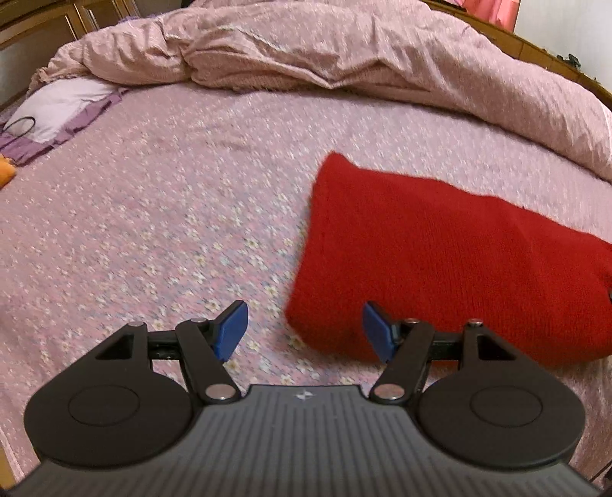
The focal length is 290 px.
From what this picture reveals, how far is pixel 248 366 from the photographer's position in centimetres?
18.3

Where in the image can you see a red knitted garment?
(440, 259)

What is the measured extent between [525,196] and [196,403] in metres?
0.49

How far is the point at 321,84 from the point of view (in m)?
0.48

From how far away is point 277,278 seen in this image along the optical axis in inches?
9.16

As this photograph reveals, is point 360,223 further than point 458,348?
Yes

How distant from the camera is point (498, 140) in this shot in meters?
0.46

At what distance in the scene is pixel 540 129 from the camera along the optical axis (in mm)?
447

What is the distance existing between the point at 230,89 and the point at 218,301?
0.47 m

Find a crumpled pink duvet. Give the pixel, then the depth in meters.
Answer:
(344, 49), 0.466 meters

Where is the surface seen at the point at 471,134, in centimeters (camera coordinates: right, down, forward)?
(31.8, -20.3, 45.8)

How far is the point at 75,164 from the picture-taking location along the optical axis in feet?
1.08

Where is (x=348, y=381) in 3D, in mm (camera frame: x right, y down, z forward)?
(29, 99, 182)

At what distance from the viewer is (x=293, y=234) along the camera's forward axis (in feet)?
0.87

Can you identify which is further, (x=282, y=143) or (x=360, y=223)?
(x=282, y=143)

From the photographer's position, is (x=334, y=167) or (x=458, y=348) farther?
(x=334, y=167)

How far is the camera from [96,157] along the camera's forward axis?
0.34 meters

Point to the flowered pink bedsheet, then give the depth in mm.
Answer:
(171,209), 278 mm

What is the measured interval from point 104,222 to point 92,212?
34 millimetres

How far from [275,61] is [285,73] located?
0.03m
